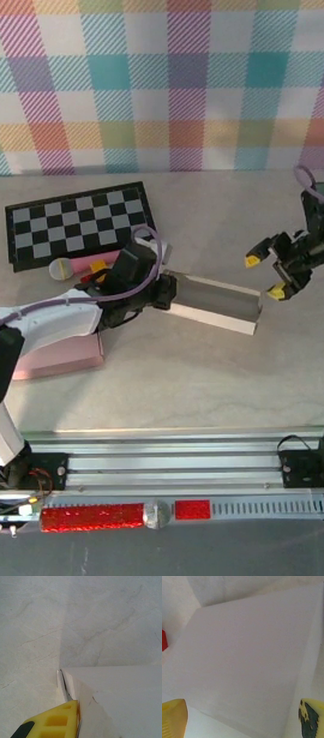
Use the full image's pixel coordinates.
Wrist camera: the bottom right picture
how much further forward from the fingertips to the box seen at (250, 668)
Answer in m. 0.045m
